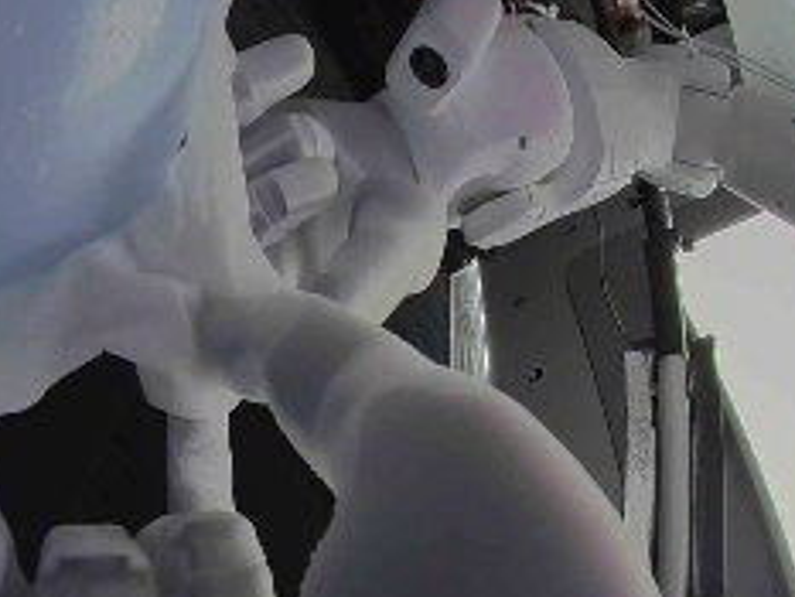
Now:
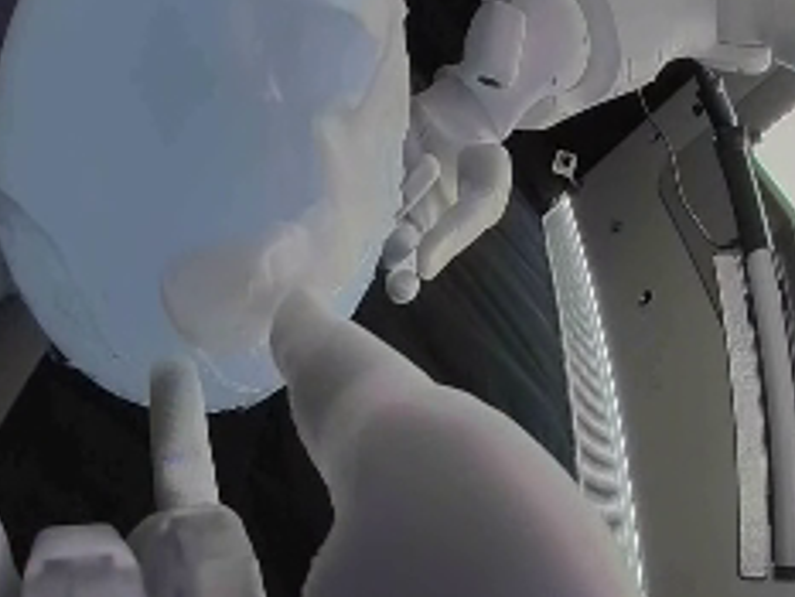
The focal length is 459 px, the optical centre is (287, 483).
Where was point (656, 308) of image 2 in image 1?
[545, 388]
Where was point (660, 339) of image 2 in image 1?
[545, 417]
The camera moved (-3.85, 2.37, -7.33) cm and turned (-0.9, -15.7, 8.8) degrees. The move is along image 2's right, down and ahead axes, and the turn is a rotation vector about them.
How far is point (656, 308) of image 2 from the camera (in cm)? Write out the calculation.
Match in image 1: (545, 388)
Lens distortion: too large to triangulate
Estimated depth ≈ 158.5 cm
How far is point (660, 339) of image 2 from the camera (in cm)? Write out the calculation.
Match in image 1: (545, 417)
Lens distortion: too large to triangulate
Estimated depth ≈ 153.5 cm
